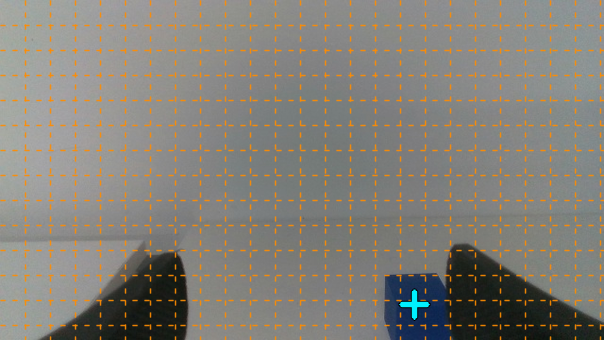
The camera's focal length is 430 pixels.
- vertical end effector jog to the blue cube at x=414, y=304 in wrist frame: 165 mm down
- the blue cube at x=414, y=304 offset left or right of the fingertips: 93 mm to the right
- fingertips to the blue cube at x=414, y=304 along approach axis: 200 mm
